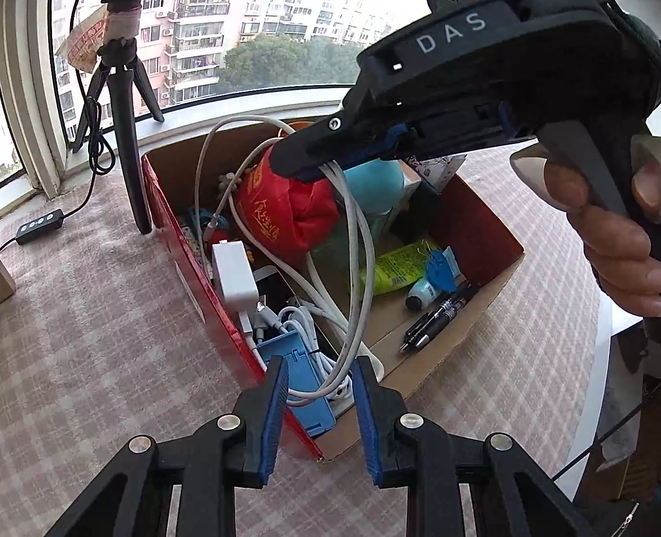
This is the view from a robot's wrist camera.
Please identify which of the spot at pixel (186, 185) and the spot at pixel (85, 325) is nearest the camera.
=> the spot at pixel (85, 325)
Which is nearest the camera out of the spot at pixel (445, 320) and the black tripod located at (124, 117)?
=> the black tripod located at (124, 117)
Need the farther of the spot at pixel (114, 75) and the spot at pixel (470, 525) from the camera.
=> the spot at pixel (470, 525)
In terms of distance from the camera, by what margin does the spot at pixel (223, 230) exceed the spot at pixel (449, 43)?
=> 19 cm
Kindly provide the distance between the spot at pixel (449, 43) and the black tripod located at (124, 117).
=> 23 cm
